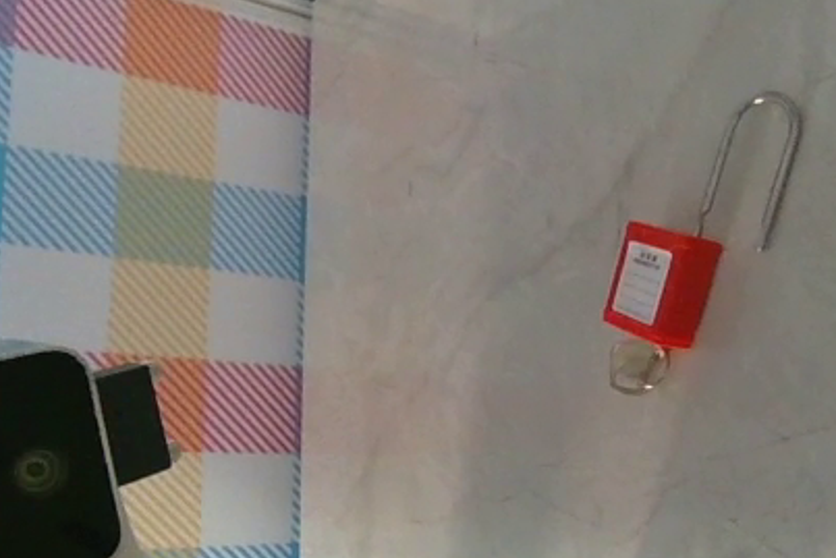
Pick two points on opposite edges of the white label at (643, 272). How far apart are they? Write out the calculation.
Actual size ≈ 3.0 cm
Edges: (631, 317), (650, 247)
Size in pixels = √((650 − 631)² + (317 − 247)²) = 73 px
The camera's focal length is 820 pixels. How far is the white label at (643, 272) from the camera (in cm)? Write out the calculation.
Distance from the camera = focal length × actual size ÷ size in pixels = 820 × 3.0 ÷ 73 = 33.7 cm
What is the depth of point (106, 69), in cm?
74.2
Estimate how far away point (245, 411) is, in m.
0.781
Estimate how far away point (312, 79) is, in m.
0.780
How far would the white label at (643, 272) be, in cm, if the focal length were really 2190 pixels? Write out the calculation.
Distance from the camera = focal length × actual size ÷ size in pixels = 2190 × 3.0 ÷ 73 = 90.0 cm
